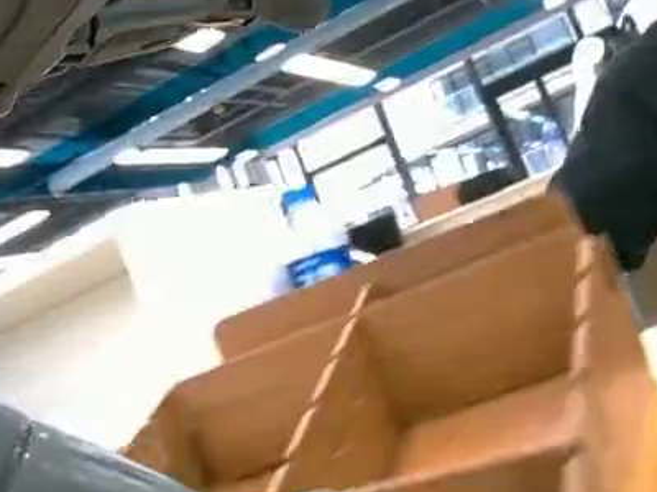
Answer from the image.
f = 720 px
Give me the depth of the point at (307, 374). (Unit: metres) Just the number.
0.293
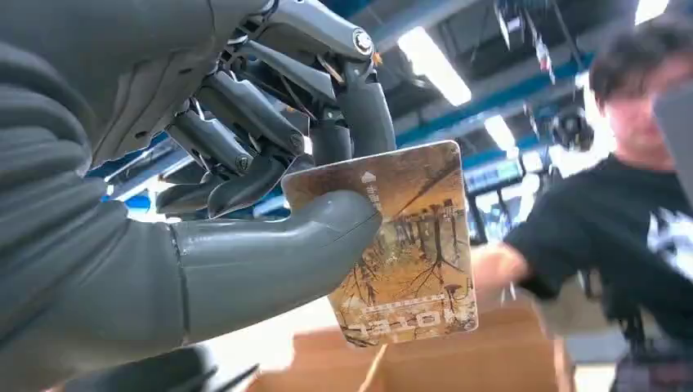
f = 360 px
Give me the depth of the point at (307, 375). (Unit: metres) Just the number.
0.223
